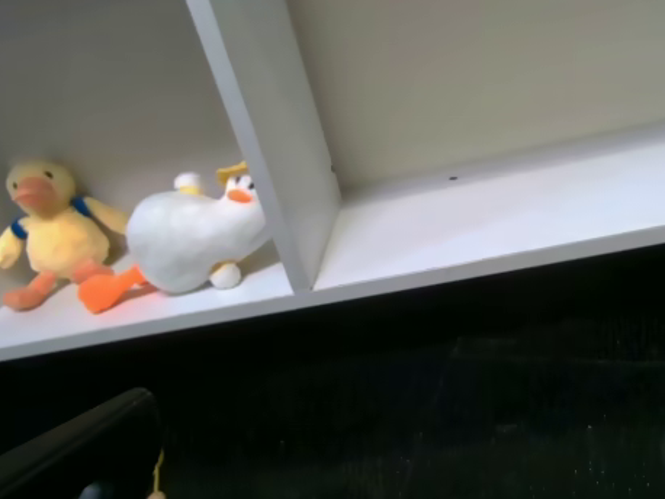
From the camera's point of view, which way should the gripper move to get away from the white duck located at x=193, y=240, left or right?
Right

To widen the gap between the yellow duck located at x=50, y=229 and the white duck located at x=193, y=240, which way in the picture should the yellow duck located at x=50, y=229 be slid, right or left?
Left

